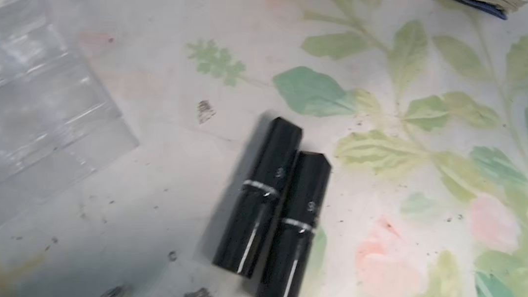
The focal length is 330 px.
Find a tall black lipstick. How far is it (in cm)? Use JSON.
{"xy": [263, 188], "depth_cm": 16.3}
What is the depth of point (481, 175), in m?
0.220
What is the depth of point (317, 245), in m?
0.180
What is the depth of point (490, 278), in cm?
20.1
